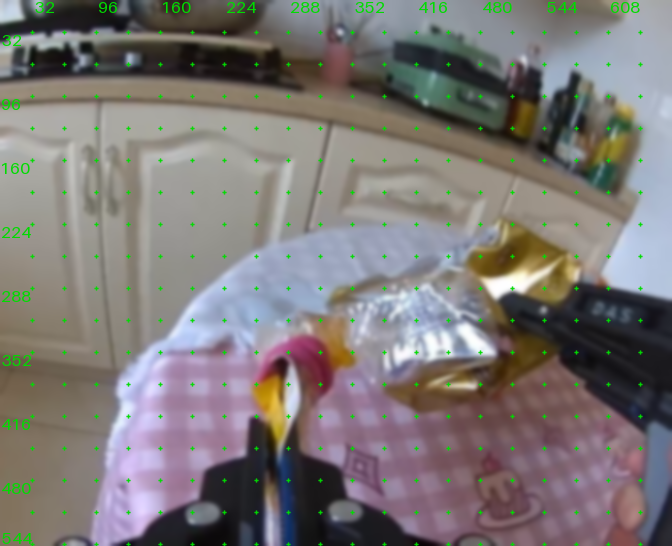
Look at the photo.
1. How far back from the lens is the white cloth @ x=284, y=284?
327 millimetres
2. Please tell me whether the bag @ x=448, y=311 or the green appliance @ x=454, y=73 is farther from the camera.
the green appliance
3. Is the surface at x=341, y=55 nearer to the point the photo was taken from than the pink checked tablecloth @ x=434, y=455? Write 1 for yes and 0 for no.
0
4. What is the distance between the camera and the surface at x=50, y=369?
933 millimetres
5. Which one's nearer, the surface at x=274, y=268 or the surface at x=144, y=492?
the surface at x=144, y=492
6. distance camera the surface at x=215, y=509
72 millimetres
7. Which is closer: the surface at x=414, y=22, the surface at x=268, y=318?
the surface at x=268, y=318
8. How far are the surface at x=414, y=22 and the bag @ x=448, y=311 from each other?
1222 millimetres
